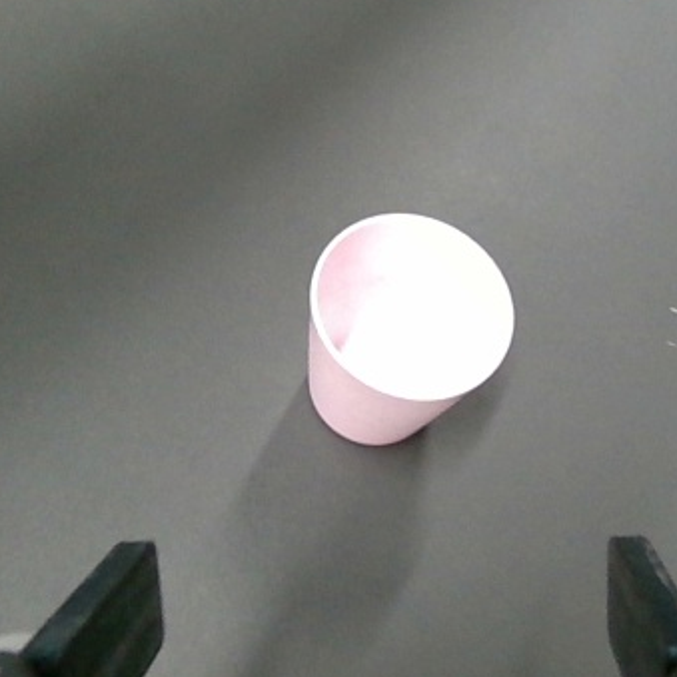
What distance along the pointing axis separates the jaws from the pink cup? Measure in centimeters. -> 17.9 cm.
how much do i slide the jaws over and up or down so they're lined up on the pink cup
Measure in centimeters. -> 0.6 cm to the right, 2.0 cm up.
